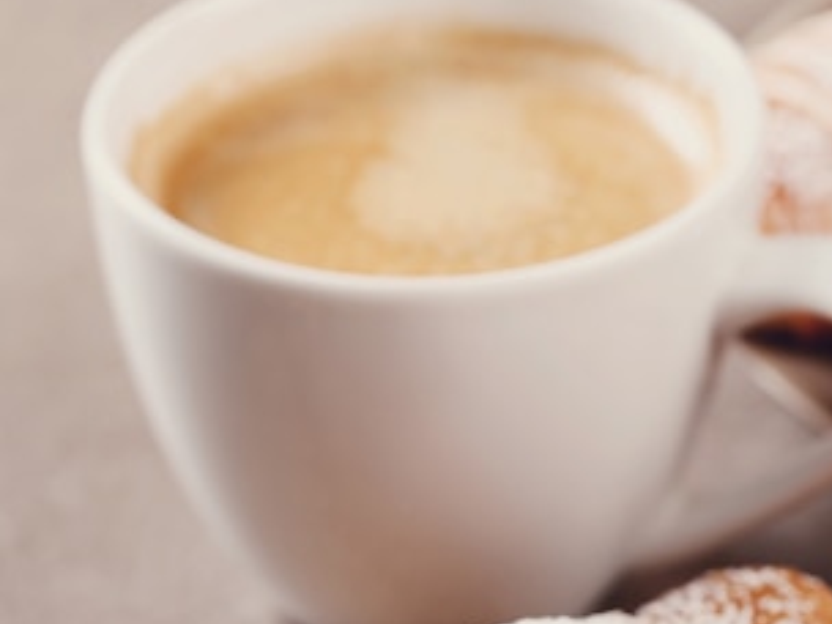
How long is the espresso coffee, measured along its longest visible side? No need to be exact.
8 cm
